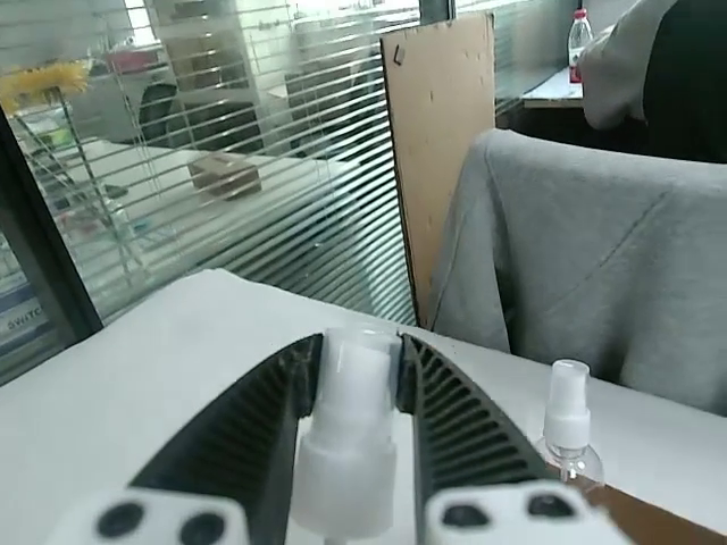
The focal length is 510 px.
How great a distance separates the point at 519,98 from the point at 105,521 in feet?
5.687

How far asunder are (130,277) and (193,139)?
225mm

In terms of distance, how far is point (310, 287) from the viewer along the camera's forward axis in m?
1.046

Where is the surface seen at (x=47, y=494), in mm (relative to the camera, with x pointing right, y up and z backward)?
(-271, -184, -424)

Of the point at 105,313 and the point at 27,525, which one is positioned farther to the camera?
the point at 105,313

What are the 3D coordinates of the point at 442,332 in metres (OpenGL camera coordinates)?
(0.082, -0.070, -0.601)

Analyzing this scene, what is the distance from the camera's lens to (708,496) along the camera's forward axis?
0.371 meters

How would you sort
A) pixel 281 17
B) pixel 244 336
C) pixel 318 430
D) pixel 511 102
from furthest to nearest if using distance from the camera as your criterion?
pixel 511 102 > pixel 281 17 > pixel 244 336 > pixel 318 430

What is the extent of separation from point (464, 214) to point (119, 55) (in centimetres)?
49.3

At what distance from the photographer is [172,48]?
2.344 ft

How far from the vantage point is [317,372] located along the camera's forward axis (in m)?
0.128

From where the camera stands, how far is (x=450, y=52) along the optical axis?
1156 millimetres

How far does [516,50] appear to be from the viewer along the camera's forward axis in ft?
5.042

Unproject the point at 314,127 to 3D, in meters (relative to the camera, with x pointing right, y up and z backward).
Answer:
(-0.112, 0.275, -0.970)

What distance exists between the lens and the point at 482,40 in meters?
1.265

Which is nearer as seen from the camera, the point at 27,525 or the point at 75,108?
the point at 27,525

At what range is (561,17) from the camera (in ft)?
5.775

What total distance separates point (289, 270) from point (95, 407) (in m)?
0.506

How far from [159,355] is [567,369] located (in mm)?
459

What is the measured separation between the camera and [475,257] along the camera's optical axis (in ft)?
1.713

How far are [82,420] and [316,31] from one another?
740 millimetres

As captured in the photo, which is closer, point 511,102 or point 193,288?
point 193,288

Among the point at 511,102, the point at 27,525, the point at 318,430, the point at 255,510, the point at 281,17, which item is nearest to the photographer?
the point at 255,510
